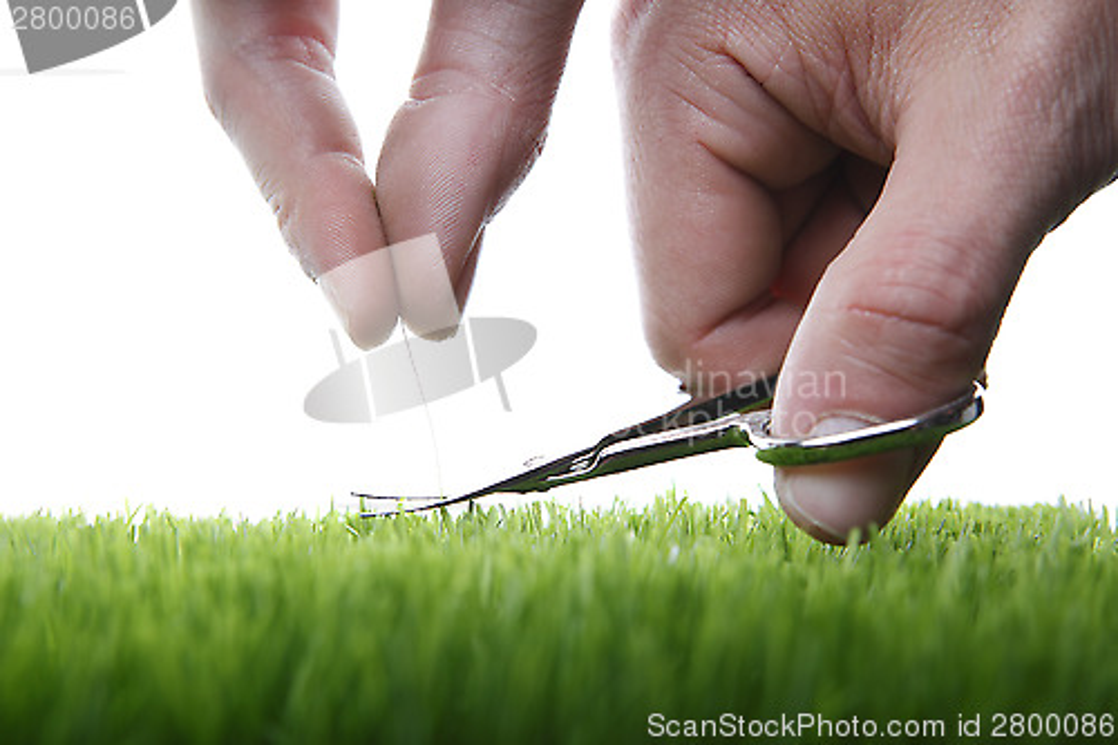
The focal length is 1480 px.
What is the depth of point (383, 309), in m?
0.234
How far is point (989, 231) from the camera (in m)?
0.187
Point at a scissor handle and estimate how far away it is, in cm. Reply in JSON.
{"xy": [864, 435], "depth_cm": 18.7}
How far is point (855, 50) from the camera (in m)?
0.210
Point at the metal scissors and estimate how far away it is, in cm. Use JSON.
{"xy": [707, 435], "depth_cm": 21.1}
